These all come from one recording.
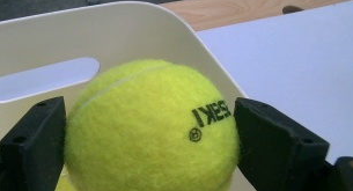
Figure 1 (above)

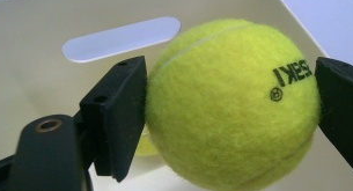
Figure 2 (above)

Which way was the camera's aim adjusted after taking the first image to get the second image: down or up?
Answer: down
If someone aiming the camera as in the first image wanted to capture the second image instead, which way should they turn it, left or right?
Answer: left
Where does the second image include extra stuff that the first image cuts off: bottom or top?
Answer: bottom
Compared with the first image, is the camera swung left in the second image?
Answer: yes
